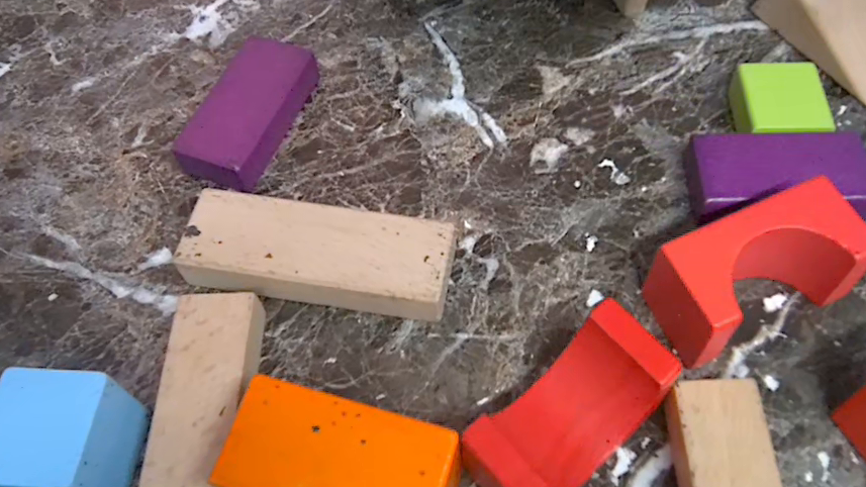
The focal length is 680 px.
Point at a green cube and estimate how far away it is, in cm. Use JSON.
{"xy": [780, 96], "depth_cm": 24.9}
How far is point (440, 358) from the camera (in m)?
0.218
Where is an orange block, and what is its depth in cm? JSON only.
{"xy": [339, 464], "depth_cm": 17.3}
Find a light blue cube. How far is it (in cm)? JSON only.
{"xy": [56, 437], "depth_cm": 17.7}
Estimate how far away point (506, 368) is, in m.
0.216
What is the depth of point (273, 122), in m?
0.252
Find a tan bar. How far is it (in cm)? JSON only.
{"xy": [197, 429], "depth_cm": 19.4}
